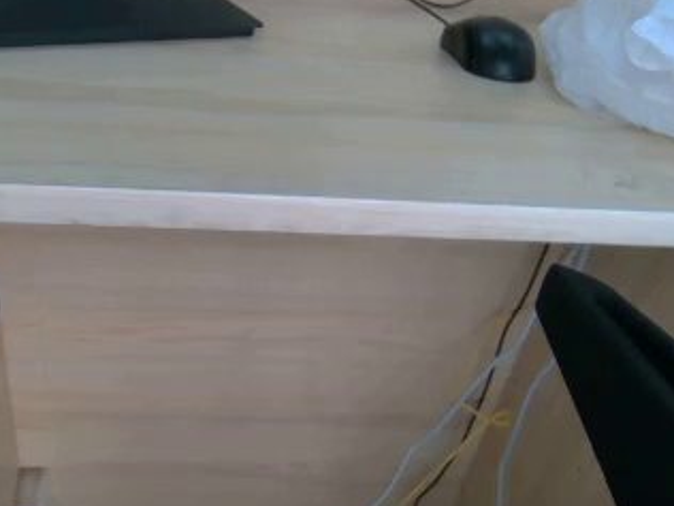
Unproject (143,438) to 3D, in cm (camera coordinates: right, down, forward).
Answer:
(-29.7, 28.7, 102.3)

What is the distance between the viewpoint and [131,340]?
2.994 feet

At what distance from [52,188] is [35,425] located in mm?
797

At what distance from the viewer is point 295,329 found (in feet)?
3.16

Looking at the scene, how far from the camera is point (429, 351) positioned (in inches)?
40.77

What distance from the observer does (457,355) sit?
3.441 ft

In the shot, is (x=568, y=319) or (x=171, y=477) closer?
(x=568, y=319)

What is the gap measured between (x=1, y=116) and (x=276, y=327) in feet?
2.08

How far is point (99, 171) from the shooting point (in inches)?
12.33

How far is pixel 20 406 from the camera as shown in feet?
3.04

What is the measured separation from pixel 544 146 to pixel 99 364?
702mm

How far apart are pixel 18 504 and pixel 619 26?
96.0cm

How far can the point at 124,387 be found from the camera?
0.96 meters

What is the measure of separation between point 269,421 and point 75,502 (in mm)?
360

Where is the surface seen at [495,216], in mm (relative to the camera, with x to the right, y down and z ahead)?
(73, -16, 352)

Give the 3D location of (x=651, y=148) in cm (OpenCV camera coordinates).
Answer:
(18.2, -6.0, 45.2)

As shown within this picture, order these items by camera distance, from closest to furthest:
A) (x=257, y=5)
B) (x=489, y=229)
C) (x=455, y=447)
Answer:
(x=489, y=229)
(x=257, y=5)
(x=455, y=447)

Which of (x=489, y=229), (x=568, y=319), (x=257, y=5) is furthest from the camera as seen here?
(x=257, y=5)

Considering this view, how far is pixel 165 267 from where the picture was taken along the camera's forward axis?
863 mm

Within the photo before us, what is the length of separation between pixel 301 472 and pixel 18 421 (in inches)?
18.30

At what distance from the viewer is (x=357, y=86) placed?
1.534ft

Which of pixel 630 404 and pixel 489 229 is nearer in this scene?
pixel 630 404
